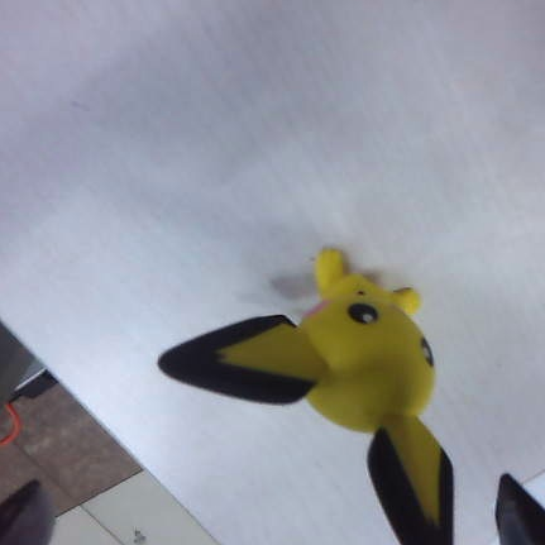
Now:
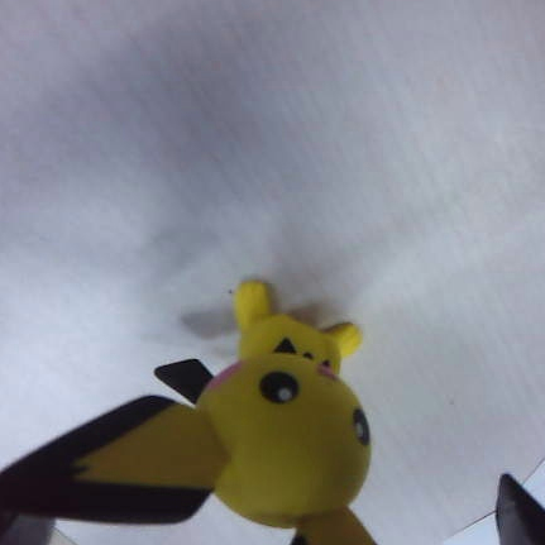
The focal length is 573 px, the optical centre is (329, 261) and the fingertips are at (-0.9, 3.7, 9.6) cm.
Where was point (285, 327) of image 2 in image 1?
[360, 282]
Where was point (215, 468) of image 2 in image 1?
[318, 368]
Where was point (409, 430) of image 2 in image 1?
[460, 390]
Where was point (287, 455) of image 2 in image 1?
[371, 362]
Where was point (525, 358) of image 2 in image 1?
out of view
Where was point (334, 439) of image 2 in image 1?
[407, 356]
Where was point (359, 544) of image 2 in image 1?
[429, 442]
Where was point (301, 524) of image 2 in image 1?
[381, 422]
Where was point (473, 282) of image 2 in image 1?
[516, 254]
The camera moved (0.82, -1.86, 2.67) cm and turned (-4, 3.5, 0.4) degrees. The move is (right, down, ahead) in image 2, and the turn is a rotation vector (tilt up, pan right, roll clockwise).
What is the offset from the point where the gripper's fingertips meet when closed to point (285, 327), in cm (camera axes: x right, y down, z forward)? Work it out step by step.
Match in image 1: (360, 282)
Lens distortion: small
With the camera's turn undone = (360, 282) rotated by (4, -3.5, -0.4) degrees = (325, 242)
Parallax in y = 242 − 327 = -85 px
Pixels from centre = 242 − 261 = -19 px
Depth = (focal length × move down − pixels from centre × move ahead) ÷ parallax = (573 × (-1.86) − (-19) × 2.67) ÷ (-85) = (-1065.78 − (-50.73)) ÷ (-85) = -1015.05 ÷ (-85) = 11.9 cm
Right of the camera = (x − centre x) × depth ÷ focal length = (285 − 329) × 11.9 ÷ 573 = -0.9 cm
Down from the camera = (y − centre y) × depth ÷ focal length = (327 − 261) × 11.9 ÷ 573 = 1.4 cm
From the fingertips = (right, down, depth) − fingertips = (-0.9, 1.4, 11.9) − (-0.9, 3.7, 9.6) = (0.0, -2.3, 2.3) cm
Between the fingers? no
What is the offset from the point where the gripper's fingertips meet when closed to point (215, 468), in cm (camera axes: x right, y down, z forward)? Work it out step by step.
Match in image 1: (318, 368)
Lens distortion: small
With the camera's turn undone = (318, 368) rotated by (4, -3.5, -0.4) degrees = (284, 328)
Parallax in y = 328 − 468 = -140 px
Pixels from centre = 328 − 261 = 67 px
Depth = (focal length × move down − pixels from centre × move ahead) ÷ parallax = (573 × (-1.86) − 67 × 2.67) ÷ (-140) = (-1065.78 − 178.89) ÷ (-140) = -1244.67 ÷ (-140) = 8.9 cm
Right of the camera = (x − centre x) × depth ÷ focal length = (215 − 329) × 8.9 ÷ 573 = -1.8 cm
Down from the camera = (y − centre y) × depth ÷ focal length = (468 − 261) × 8.9 ÷ 573 = 3.2 cm
From the fingertips = (right, down, depth) − fingertips = (-1.8, 3.2, 8.9) − (-0.9, 3.7, 9.6) = (-0.9, -0.5, -0.7) cm
Between the fingers? yes
